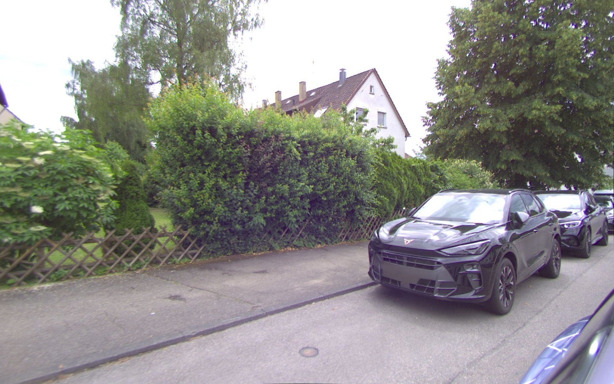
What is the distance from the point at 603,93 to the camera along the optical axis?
1553 centimetres

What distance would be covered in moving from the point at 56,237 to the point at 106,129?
17.6 metres

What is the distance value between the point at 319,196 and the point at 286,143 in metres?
1.73

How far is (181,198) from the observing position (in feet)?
19.3

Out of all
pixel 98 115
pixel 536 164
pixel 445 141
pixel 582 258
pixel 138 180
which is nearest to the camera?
pixel 138 180

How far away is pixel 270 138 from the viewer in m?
6.56

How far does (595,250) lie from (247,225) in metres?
8.98

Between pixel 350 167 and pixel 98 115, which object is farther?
pixel 98 115

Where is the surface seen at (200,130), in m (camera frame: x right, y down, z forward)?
(-1.86, -1.01, 5.75)

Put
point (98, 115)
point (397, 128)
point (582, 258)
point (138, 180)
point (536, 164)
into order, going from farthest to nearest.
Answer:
point (397, 128)
point (98, 115)
point (536, 164)
point (582, 258)
point (138, 180)

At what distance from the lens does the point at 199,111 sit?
5.84m

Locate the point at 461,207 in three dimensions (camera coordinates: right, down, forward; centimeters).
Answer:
(306, 36, 611)

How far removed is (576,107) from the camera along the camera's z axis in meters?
17.8

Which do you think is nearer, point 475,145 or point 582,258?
point 582,258

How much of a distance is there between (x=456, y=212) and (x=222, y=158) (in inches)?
185

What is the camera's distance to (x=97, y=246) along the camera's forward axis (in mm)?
5058

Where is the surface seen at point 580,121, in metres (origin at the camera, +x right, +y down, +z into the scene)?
(14.16, -3.28, 16.21)

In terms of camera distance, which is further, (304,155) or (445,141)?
(445,141)

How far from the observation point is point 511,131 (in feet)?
61.2

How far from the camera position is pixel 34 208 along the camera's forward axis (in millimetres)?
4517

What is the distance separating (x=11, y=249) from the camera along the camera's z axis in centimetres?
442

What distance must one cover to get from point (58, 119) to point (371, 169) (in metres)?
47.9

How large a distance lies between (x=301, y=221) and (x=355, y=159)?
8.11ft
